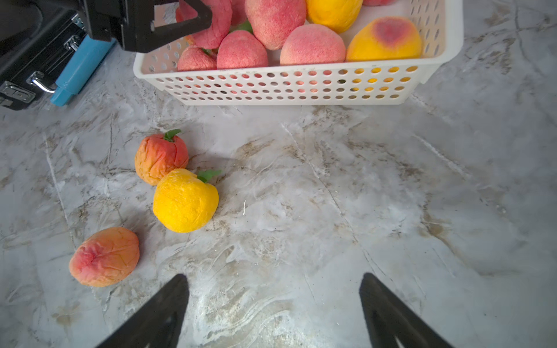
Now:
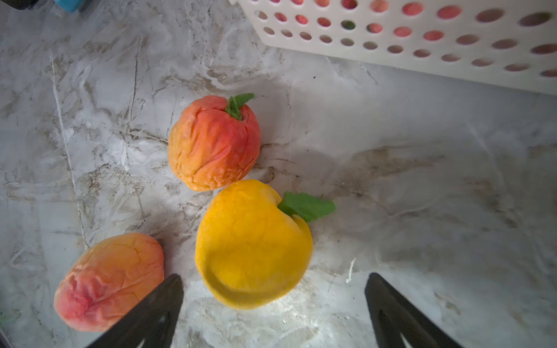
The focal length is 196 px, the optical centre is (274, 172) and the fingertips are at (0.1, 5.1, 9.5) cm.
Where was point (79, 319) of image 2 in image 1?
[87, 266]
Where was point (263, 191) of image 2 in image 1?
[187, 172]
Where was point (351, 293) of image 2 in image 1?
[246, 219]
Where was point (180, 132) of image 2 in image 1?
[139, 151]
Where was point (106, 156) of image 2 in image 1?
[92, 191]
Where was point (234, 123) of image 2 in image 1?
[167, 142]
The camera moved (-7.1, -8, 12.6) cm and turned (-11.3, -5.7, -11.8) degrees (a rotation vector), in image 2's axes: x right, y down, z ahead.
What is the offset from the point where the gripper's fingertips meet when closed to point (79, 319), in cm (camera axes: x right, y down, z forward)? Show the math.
In image 1: (87, 266)
Lens distortion: small
With the camera's turn undone = (87, 266) rotated by (11.3, 5.7, 11.8) degrees = (120, 185)
Shift in y = 185 - 319 = -134 px
Pixels from centre = 185 - 172 = 13 px
Depth = (focal length * move down - pixels from centre * move ahead) / shift = (196 * (-8) - 13 * 12.6) / (-134) = (-1568 - 163.8) / (-134) = -1731.8 / (-134) = 12.9 cm
Right of the camera ≈ -12.9 cm
Down from the camera ≈ 9.0 cm
From the fingertips = (right, down, depth) - fingertips = (-12.9, 9.0, 12.9) - (0.1, 5.1, 9.5) = (-13.0, 3.9, 3.4) cm
Is that point where the fingertips would close? no
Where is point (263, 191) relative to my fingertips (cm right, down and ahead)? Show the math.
In image 1: (187, 172)
Lens distortion: small
With the camera's turn undone = (187, 172) rotated by (11.3, 5.7, 11.8) degrees = (213, 118)
Shift in y = 118 - 191 = -73 px
Pixels from centre = 118 - 172 = -54 px
Depth = (focal length * move down - pixels from centre * move ahead) / shift = (196 * (-8) - (-54) * 12.6) / (-73) = (-1568 - (-680.4)) / (-73) = -887.6 / (-73) = 12.2 cm
Right of the camera = (x - centre x) * depth / focal length = (263 - 274) * 12.2 / 196 = -0.7 cm
Down from the camera = (y - centre y) * depth / focal length = (191 - 172) * 12.2 / 196 = 1.2 cm
From the fingertips = (right, down, depth) - fingertips = (-0.7, 1.2, 12.2) - (0.1, 5.1, 9.5) = (-0.8, -3.9, 2.7) cm
Is that point where the fingertips would close? no
